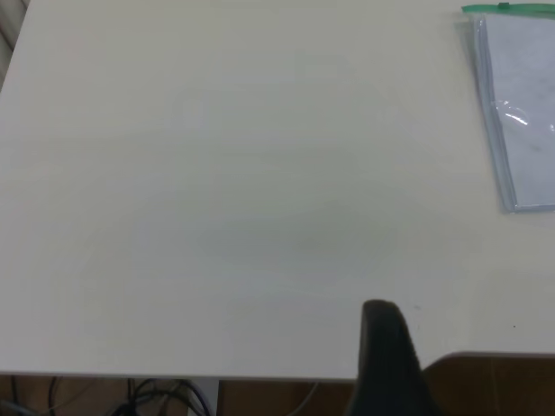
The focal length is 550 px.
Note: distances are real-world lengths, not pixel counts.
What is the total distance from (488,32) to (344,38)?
0.153 metres

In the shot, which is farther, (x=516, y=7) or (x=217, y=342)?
(x=516, y=7)

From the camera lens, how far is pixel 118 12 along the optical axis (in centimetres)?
62.9

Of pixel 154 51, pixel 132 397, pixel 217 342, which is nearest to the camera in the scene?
pixel 217 342

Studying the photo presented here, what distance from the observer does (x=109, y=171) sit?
1.766 ft

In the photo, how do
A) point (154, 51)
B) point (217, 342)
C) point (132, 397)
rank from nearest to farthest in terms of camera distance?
1. point (217, 342)
2. point (154, 51)
3. point (132, 397)

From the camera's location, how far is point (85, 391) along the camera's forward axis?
123.7 cm

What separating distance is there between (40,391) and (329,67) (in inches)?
40.96

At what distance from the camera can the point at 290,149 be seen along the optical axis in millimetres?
544

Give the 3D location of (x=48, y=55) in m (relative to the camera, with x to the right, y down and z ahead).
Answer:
(-0.246, -0.164, 0.604)

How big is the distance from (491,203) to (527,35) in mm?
209

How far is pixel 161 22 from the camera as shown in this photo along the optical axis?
62.1 centimetres

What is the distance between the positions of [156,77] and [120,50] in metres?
0.056

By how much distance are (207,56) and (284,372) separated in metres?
0.343

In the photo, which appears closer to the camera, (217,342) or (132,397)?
(217,342)

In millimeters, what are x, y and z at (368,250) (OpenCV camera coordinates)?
(82, 39, 495)

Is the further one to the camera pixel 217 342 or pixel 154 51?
pixel 154 51

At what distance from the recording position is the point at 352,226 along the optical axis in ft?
1.660

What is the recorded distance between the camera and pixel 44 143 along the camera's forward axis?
0.554 m

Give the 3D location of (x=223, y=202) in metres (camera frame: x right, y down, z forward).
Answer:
(-0.051, -0.006, 0.521)

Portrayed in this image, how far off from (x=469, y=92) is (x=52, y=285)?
17.46 inches

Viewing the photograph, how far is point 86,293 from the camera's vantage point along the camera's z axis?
0.485 m

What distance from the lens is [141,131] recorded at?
0.558m
